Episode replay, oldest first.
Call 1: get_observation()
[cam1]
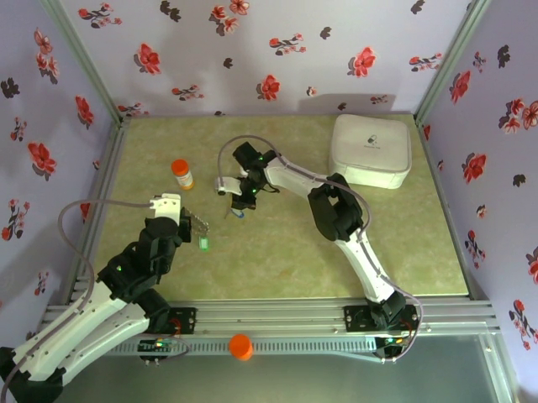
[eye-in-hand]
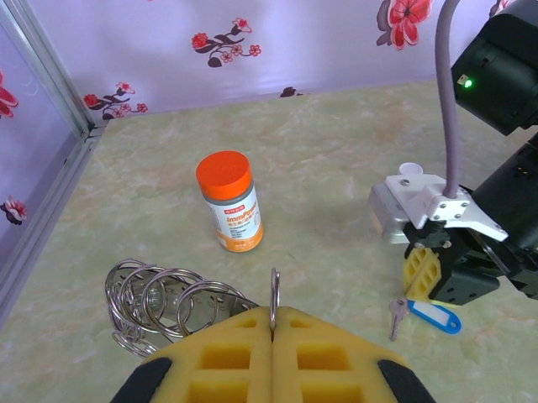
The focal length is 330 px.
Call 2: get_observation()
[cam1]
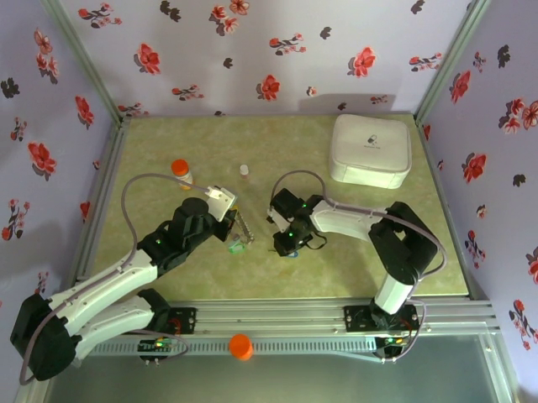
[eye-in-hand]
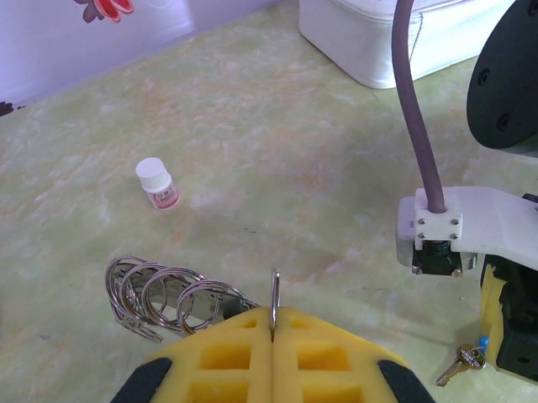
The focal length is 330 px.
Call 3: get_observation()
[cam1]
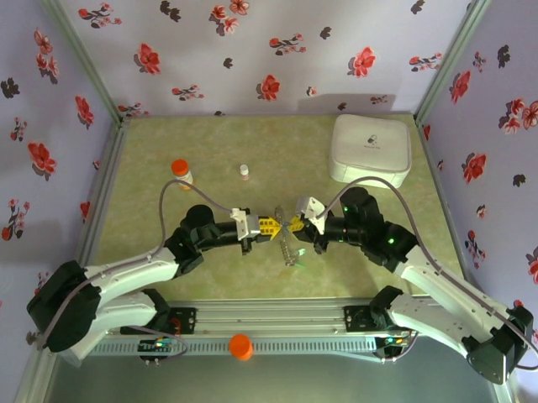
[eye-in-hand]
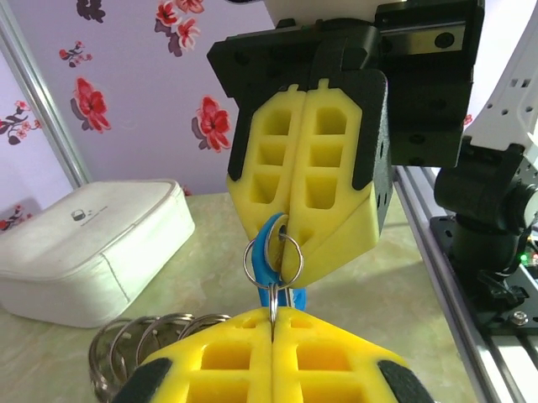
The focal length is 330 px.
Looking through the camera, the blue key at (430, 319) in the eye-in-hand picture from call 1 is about 295 mm away.
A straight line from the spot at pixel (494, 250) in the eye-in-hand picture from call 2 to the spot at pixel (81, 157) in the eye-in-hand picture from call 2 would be 413 mm long.
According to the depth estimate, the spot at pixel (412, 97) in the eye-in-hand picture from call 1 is 557 mm from the camera.
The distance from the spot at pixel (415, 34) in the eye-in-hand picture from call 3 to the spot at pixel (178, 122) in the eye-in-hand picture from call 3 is 653 mm.
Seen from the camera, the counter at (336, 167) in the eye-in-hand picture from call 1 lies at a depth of 457 mm.
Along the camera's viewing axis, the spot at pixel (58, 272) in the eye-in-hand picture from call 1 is 384 mm out.
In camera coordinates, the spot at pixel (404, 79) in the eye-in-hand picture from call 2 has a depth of 146 mm.
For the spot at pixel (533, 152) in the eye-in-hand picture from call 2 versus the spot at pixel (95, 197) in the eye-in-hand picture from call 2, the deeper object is the spot at pixel (95, 197) in the eye-in-hand picture from call 2.
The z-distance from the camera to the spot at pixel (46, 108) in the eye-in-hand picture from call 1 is 573 mm.
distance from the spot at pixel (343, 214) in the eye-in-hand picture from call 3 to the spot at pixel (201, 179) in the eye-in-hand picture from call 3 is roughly 696 mm
